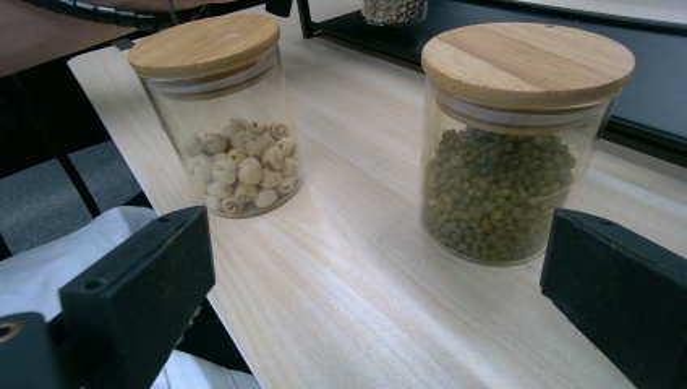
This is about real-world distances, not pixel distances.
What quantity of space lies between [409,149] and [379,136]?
2.5 centimetres

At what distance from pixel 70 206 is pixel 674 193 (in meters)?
1.569

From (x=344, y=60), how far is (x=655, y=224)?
0.916 ft

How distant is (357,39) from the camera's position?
1.192 feet

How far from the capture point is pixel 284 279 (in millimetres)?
155

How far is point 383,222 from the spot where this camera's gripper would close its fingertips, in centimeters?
6.6

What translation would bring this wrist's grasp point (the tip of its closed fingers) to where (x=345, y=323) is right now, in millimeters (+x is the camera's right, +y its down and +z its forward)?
(-8, 43, 24)

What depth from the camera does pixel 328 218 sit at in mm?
183

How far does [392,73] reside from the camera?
0.315 m

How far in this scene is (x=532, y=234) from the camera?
133 millimetres

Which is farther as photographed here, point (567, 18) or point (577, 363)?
point (567, 18)

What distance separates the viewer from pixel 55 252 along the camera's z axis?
0.978ft

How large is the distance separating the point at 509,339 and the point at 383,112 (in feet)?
0.596

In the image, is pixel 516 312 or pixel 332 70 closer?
pixel 516 312

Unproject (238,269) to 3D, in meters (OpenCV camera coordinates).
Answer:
(-0.048, 0.034, 0.161)

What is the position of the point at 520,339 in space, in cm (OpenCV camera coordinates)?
(6.4, 5.2, 12.6)

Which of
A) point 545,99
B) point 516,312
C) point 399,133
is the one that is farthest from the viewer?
point 399,133

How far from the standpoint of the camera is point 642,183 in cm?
17.7

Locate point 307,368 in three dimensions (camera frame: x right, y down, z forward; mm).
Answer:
(-13, 62, 125)

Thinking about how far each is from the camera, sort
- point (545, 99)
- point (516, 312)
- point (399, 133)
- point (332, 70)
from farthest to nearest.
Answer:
1. point (332, 70)
2. point (399, 133)
3. point (516, 312)
4. point (545, 99)

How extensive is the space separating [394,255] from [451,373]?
0.178 ft

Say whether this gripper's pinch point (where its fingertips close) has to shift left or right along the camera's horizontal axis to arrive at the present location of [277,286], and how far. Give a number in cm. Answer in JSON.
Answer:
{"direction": "left", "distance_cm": 3.7}

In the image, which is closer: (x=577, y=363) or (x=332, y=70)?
(x=577, y=363)

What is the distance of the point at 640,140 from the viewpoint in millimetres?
193

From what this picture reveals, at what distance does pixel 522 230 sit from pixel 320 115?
179mm

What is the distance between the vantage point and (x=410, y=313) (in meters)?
0.137

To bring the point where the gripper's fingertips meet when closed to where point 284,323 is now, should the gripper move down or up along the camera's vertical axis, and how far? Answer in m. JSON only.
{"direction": "down", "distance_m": 0.044}
